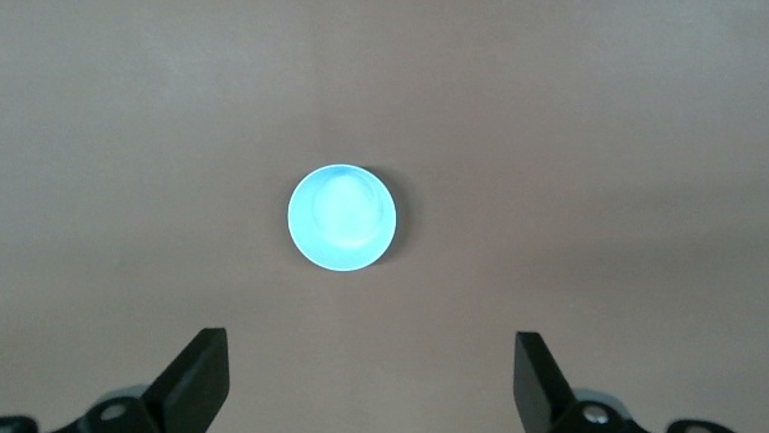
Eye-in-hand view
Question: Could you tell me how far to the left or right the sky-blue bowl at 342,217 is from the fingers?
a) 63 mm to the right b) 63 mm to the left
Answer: b) 63 mm to the left

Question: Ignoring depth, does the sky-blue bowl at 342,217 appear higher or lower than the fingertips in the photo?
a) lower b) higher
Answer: b) higher

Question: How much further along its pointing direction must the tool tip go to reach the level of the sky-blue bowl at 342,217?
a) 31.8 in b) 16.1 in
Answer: b) 16.1 in

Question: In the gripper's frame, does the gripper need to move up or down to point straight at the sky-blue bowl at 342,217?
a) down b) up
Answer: a) down

